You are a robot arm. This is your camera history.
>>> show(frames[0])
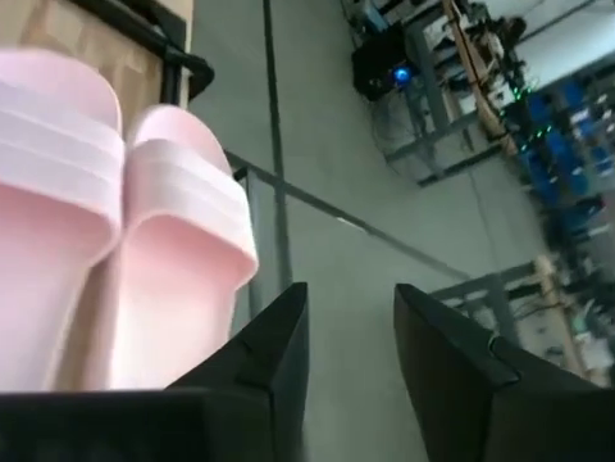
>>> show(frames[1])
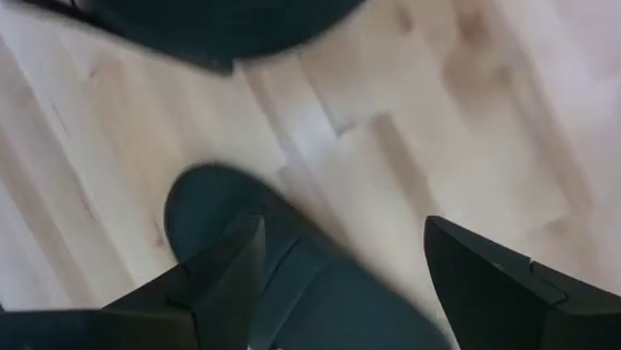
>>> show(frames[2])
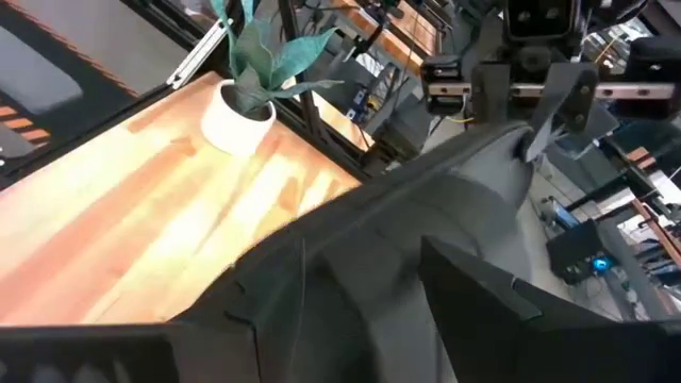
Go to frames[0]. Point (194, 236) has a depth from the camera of 10 inches.
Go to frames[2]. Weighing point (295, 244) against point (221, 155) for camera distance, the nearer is point (295, 244).
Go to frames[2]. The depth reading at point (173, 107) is 21 inches.
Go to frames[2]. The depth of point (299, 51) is 20 inches.
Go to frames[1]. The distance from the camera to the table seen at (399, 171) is 11 inches.
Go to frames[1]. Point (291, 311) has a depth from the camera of 10 inches.
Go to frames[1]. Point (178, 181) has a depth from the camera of 11 inches.
